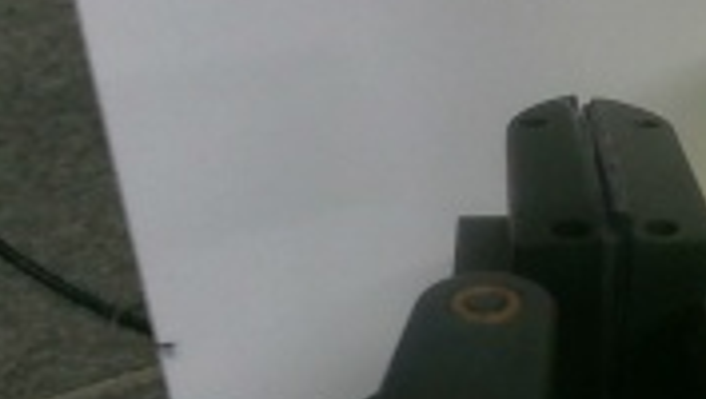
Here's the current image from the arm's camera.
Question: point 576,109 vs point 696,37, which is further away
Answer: Between point 576,109 and point 696,37, the object deeper in the scene is point 696,37.

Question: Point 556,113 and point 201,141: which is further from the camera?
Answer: Of the pair point 556,113 and point 201,141, the one farther out is point 201,141.

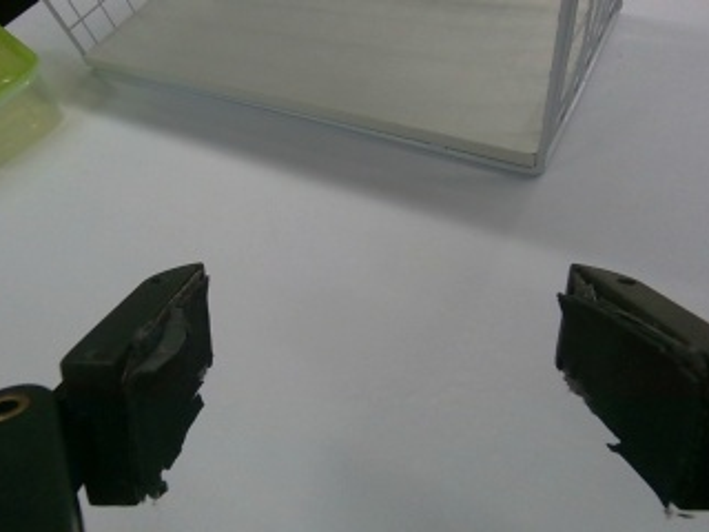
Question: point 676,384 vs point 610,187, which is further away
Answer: Between point 676,384 and point 610,187, the object deeper in the scene is point 610,187.

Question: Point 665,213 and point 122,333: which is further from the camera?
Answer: Of the pair point 665,213 and point 122,333, the one farther out is point 665,213.

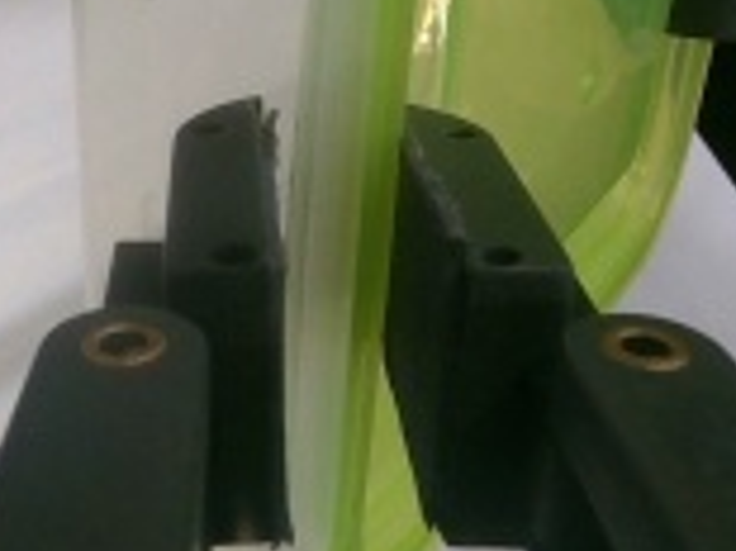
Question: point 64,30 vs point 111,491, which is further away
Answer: Between point 64,30 and point 111,491, the object deeper in the scene is point 64,30.

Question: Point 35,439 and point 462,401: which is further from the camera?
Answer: Of the pair point 35,439 and point 462,401, the one farther out is point 462,401.

